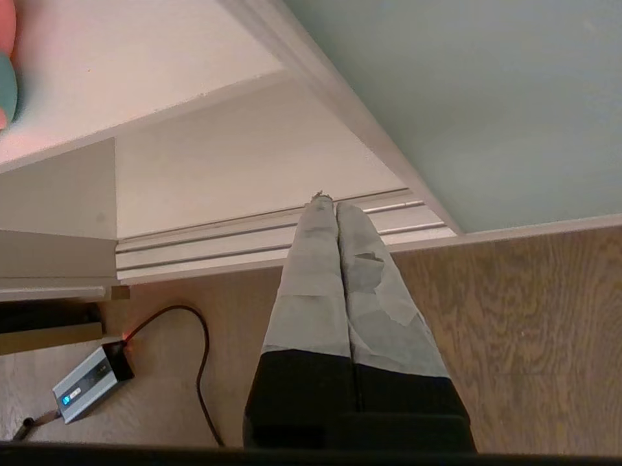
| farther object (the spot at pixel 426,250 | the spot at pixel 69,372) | the spot at pixel 69,372 |
